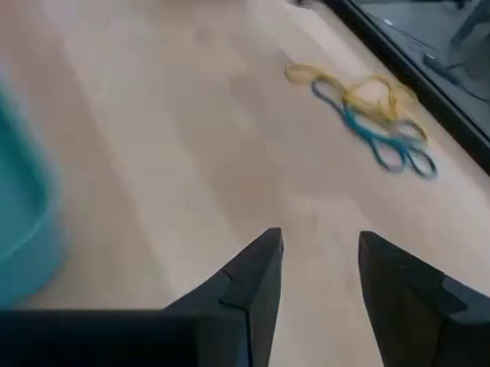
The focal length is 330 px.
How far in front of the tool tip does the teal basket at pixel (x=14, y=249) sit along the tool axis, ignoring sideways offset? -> 6 mm.
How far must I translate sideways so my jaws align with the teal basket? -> Left: 109 mm.
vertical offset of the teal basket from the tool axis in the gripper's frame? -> Down: 6 mm.
